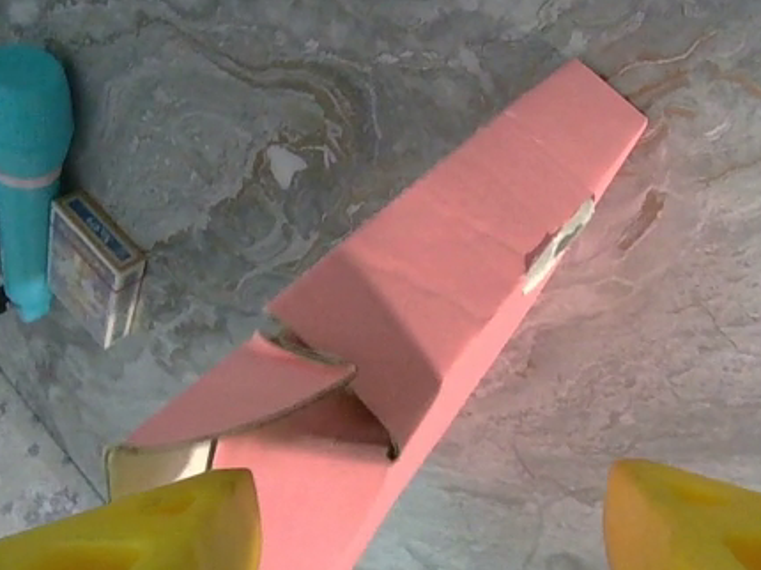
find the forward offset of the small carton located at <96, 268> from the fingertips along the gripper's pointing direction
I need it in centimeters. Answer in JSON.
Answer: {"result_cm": 27.7}
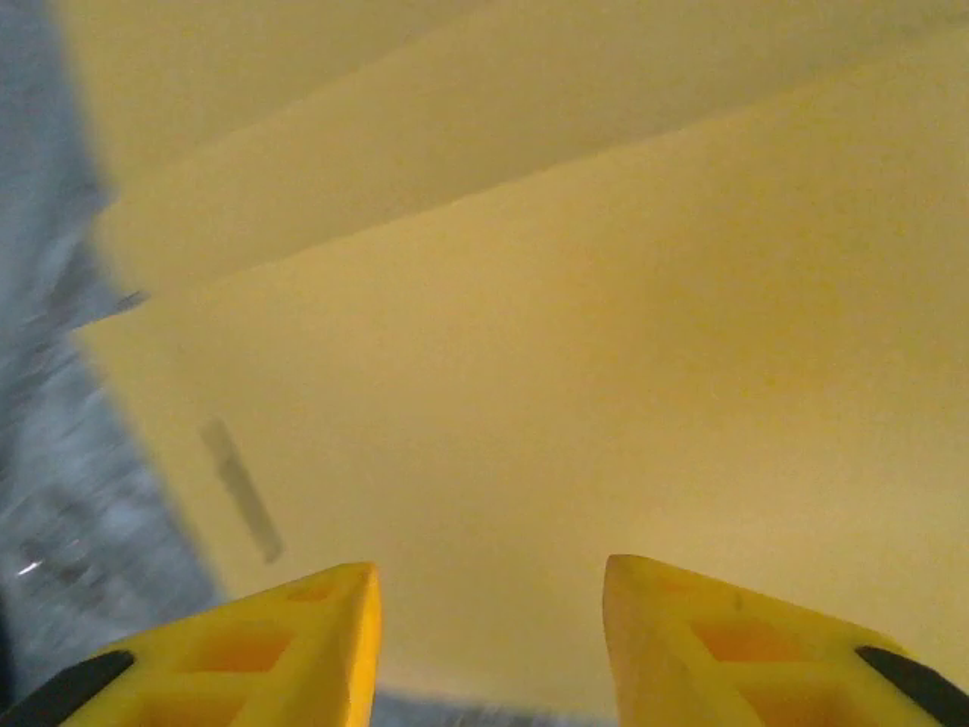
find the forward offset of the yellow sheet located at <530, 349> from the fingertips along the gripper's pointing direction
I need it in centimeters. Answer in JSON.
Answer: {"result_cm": 6.4}
